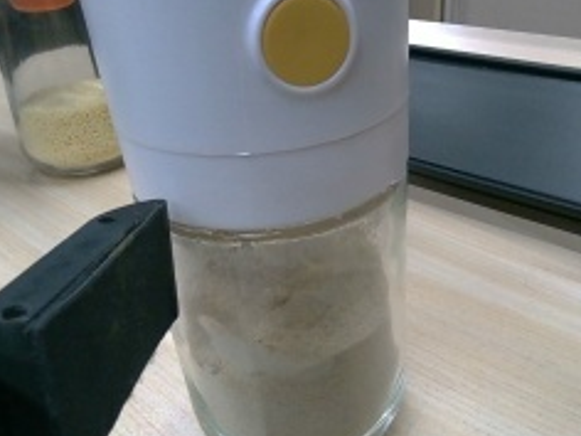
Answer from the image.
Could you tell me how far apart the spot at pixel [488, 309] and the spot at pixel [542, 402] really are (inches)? Roughly 1.6 inches in a straight line.
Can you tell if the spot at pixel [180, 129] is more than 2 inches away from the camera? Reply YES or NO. YES
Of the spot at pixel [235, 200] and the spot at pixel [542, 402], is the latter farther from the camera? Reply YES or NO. YES
